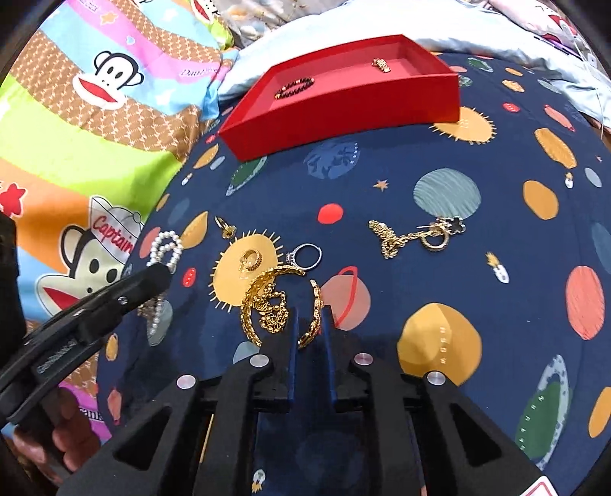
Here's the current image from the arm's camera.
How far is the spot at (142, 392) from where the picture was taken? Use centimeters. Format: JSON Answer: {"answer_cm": 16.2}
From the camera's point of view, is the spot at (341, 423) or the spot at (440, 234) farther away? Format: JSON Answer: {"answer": "spot at (440, 234)"}
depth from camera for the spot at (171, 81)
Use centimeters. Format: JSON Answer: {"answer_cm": 41.6}
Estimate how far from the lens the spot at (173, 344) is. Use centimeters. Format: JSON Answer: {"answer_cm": 17.3}
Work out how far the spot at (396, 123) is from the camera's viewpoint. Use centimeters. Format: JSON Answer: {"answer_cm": 18.1}
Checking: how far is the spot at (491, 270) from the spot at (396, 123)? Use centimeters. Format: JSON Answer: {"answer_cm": 15.2}
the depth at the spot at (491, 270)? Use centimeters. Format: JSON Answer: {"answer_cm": 10.7}
